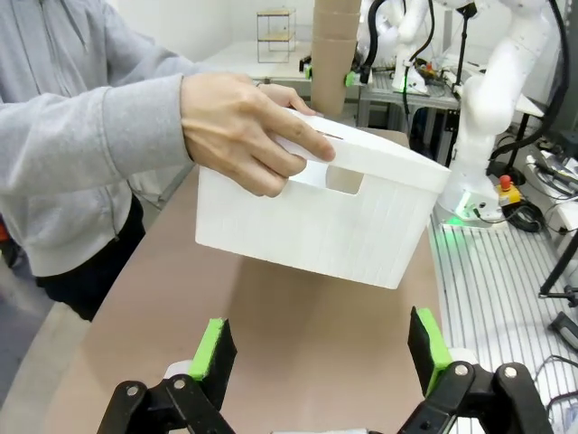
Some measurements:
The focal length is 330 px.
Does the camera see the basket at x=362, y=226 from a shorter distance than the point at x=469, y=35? Yes
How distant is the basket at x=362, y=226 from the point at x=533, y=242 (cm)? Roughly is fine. Approximately 83 centimetres.
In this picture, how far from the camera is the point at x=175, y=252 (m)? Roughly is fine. 0.63 metres, roughly.
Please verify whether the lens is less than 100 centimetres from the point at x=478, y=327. Yes
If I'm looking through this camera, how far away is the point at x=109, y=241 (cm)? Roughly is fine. Estimated at 65 centimetres.
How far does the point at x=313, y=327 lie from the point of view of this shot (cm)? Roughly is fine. Depth: 50 centimetres.
